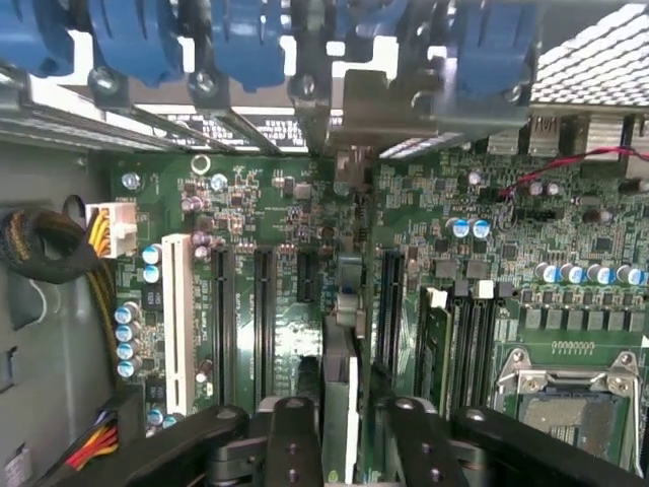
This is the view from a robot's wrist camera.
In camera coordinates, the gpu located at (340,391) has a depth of 132 millimeters.
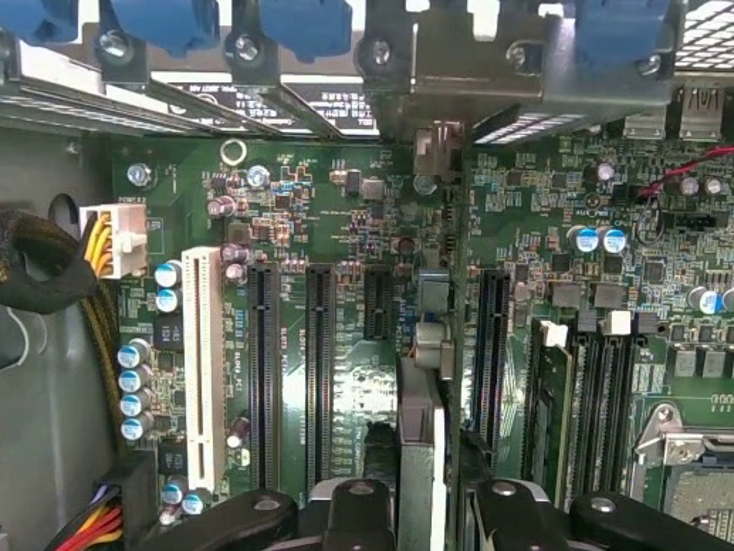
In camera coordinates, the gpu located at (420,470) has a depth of 131 millimeters.
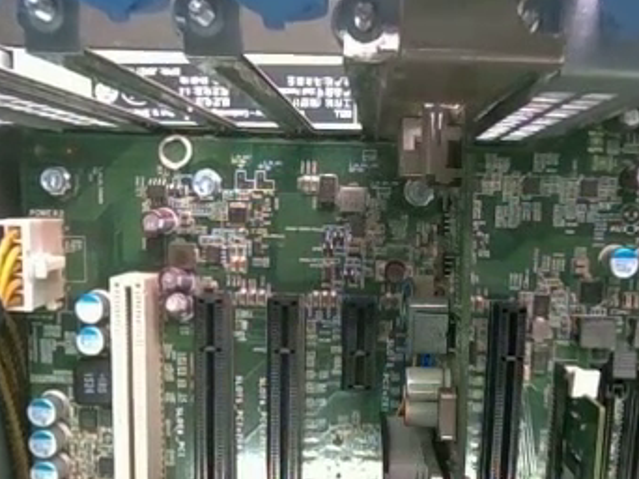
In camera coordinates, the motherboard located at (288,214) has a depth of 207 millimeters.
